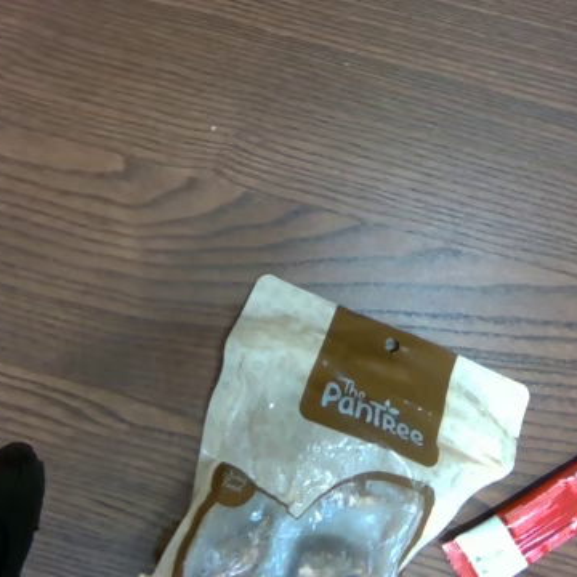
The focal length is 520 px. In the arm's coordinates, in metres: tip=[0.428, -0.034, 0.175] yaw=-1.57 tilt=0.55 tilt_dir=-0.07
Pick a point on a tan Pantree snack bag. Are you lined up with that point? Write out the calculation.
Tan Pantree snack bag: at (361, 431)
Going straight down, the gripper lands at: (294, 389)
Offset right in the picture ≈ 0.031 m
Offset up in the picture ≈ -0.019 m
Picture right, in the arm's axes = (cos(yaw), sin(yaw)) = (cos(-1.57), sin(-1.57)) = (0.001, -1.000)
Picture up, in the arm's axes = (-sin(yaw), cos(yaw)) = (1.000, 0.001)
Move = offset right * picture right + offset up * picture up = 0.031 * (0.001, -1.000) + (-0.019) * (1.000, 0.001) = (-0.019, -0.031) m
Goal = tip + move = (0.428, -0.034) + (-0.019, -0.031) = (0.409, -0.065) m
Length of the move = sqrt((-0.019)^2 + (-0.031)^2) = 0.036 m
Lined up (within 0.02 m)? 0.036 >= 0.02, so no
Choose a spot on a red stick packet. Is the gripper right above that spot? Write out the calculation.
Red stick packet: at (539, 520)
Going straight down, the gripper lands at: (294, 389)
Offset right in the picture ≈ 0.127 m
Offset up in the picture ≈ -0.068 m
Picture right, in the arm's axes = (cos(yaw), sin(yaw)) = (cos(-1.57), sin(-1.57)) = (0.001, -1.000)
Picture up, in the arm's axes = (-sin(yaw), cos(yaw)) = (1.000, 0.001)
Move = offset right * picture right + offset up * picture up = 0.127 * (0.001, -1.000) + (-0.068) * (1.000, 0.001) = (-0.068, -0.127) m
Goal = tip + move = (0.428, -0.034) + (-0.068, -0.127) = (0.360, -0.161) m
Length of the move = sqrt((-0.068)^2 + (-0.127)^2) = 0.144 m
Lined up (within 0.02 m)? 0.144 >= 0.02, so no
